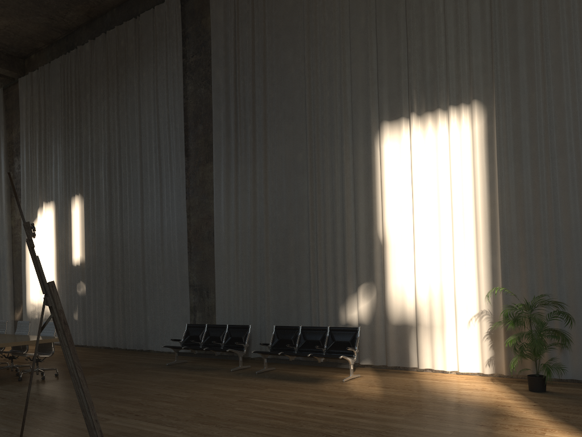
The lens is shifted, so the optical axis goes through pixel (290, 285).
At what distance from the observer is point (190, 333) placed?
421 inches

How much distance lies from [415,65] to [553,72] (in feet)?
7.27

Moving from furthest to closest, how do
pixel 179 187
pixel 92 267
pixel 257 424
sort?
pixel 92 267, pixel 179 187, pixel 257 424

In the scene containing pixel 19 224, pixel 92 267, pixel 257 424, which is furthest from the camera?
pixel 19 224

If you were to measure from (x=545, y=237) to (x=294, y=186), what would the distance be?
15.6ft

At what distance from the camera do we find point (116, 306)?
44.0ft

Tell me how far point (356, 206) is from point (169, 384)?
14.9ft

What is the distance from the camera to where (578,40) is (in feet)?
23.6

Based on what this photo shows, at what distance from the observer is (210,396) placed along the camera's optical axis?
23.4 ft

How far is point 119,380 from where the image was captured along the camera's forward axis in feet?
28.3

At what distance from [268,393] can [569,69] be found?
6.41 m

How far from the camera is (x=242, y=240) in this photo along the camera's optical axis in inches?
425

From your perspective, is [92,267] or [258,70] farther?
[92,267]

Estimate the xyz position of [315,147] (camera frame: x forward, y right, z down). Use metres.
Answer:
(9.71, 0.48, -2.70)

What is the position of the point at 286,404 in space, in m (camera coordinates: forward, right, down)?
(6.48, -0.06, 1.53)

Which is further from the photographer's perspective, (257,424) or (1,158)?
(1,158)

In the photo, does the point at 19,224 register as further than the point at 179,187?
Yes

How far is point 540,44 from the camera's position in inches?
294

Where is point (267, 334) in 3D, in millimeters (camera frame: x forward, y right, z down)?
(10425, -480, 1004)

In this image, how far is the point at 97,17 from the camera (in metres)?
14.1

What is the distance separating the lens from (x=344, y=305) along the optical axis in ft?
30.8

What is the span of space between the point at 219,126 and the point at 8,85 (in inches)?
402

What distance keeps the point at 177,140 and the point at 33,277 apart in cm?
743
